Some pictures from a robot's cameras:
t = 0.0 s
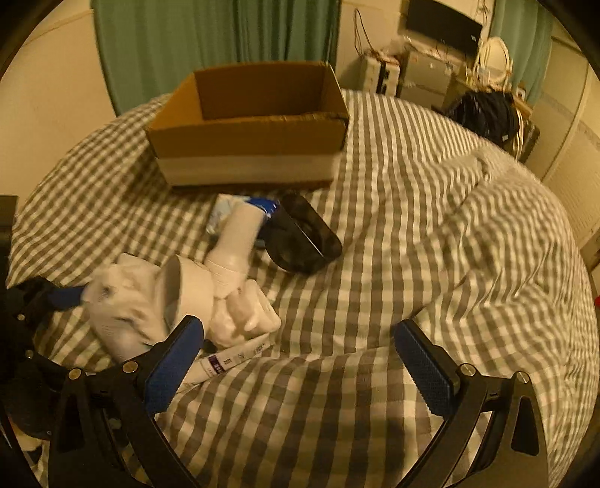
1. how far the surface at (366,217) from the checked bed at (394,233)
3.5 centimeters
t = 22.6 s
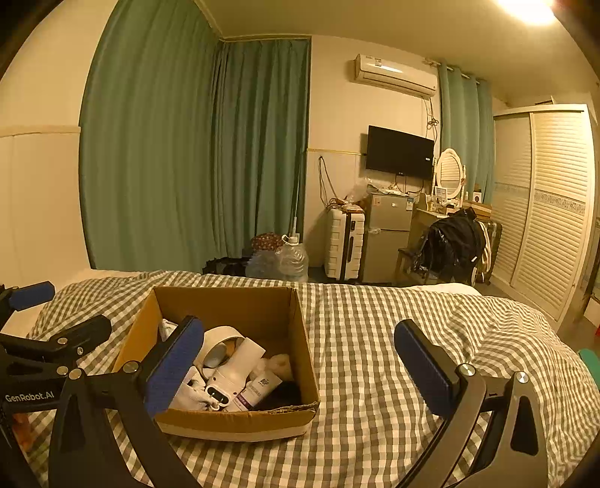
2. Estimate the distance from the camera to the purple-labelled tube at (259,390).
24.1 centimeters
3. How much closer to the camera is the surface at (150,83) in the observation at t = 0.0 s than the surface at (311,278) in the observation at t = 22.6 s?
128.7 centimeters
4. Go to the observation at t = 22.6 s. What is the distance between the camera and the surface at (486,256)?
113.5 centimeters
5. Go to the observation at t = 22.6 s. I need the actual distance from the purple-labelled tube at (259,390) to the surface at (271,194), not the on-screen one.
214.0 centimeters
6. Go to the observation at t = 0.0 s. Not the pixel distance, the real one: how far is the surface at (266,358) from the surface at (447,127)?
53.3 centimeters
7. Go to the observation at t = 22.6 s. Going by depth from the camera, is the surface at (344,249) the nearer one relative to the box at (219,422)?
No
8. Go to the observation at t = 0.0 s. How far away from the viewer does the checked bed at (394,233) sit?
21.4 centimeters
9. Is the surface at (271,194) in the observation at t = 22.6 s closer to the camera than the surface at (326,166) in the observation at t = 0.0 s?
No
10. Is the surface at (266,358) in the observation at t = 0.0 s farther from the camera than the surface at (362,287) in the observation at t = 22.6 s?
No
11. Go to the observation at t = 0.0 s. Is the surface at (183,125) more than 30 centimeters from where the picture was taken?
No
